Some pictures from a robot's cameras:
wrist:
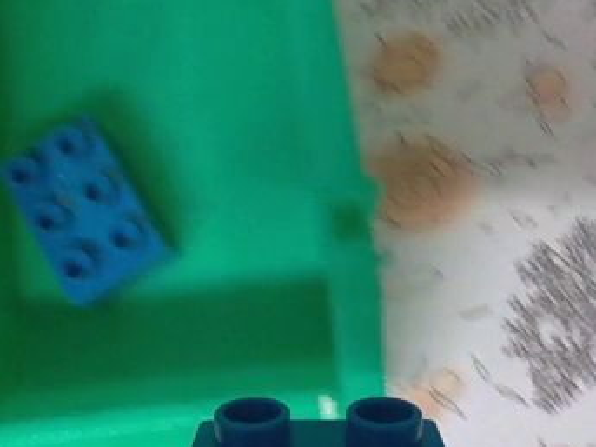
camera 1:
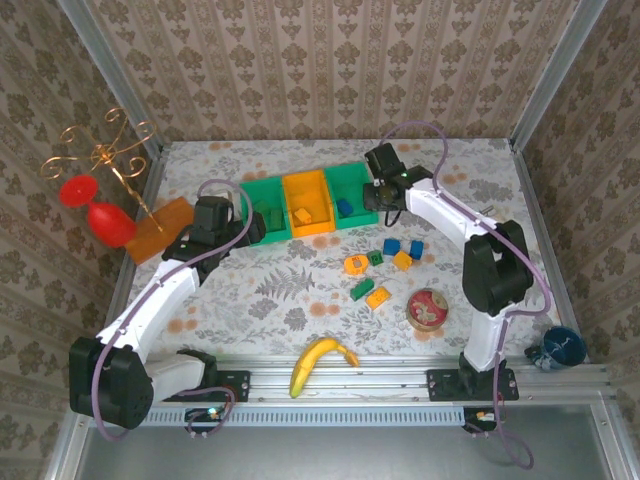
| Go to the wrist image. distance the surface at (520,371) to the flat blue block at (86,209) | 5 inches. |
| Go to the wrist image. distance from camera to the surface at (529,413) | 8 inches. |
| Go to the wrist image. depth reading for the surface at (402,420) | 4 inches. |
